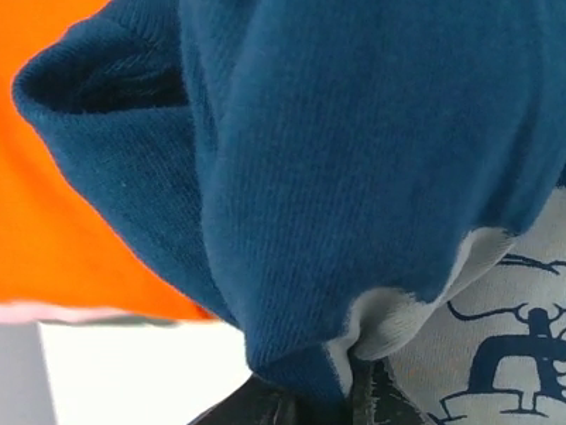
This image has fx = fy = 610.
**So how far away from us is the surface at (400, 194) in this picture? Answer in centimeters. Number only.**
9.0

**Quick one: the surface at (360, 195) or the surface at (147, 411), which is farther out from the camera?**
surface at (147, 411)

**Depth reading at the surface at (223, 57)? Answer in centimeters. Number only.**
9.1

**Depth estimate for the surface at (490, 329), please. Answer in centimeters. Number only.**
13.9

**How much distance separates the camera from the cloth at (439, 85)? Answer in centimeters. Number only.**
9.0

**How far off is the surface at (229, 308) from whoever took this picture? Answer in centimeters. Number only.**
9.8

**Give me the depth of the surface at (558, 319). Answer in centimeters. Number only.**
13.6

